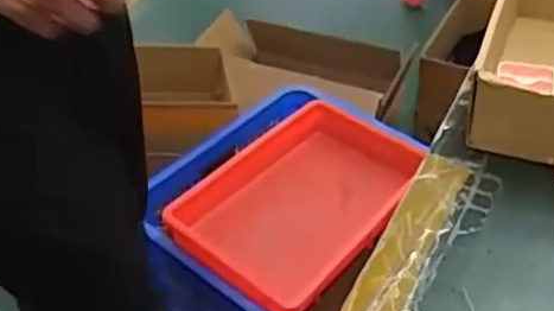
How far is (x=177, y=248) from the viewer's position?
962mm

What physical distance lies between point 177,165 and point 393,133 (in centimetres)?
34.2

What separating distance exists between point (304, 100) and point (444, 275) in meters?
0.751

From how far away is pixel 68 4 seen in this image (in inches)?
17.35

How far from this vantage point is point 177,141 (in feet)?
3.964

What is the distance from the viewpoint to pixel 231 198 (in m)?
1.029

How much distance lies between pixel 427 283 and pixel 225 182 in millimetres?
613

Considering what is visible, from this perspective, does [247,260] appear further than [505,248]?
Yes

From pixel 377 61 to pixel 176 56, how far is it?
391mm

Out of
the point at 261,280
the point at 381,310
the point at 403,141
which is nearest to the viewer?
the point at 381,310

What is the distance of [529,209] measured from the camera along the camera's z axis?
469mm

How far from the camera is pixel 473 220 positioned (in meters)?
0.465

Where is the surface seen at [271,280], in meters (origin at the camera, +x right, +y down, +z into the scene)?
(-0.007, 0.163, 0.902)

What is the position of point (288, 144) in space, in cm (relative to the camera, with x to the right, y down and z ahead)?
(1.9, -1.7, 109.8)

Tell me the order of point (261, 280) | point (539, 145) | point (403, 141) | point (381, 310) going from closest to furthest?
1. point (381, 310)
2. point (539, 145)
3. point (261, 280)
4. point (403, 141)

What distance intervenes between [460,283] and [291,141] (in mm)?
688

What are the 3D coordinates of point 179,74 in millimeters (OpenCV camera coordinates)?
(-178, -149, 1308)

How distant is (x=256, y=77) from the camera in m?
1.373

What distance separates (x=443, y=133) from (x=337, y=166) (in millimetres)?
555

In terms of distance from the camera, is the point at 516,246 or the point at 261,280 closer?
the point at 516,246

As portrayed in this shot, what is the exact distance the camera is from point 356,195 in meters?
1.016

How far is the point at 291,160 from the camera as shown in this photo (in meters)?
1.079

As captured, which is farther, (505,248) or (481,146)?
(481,146)
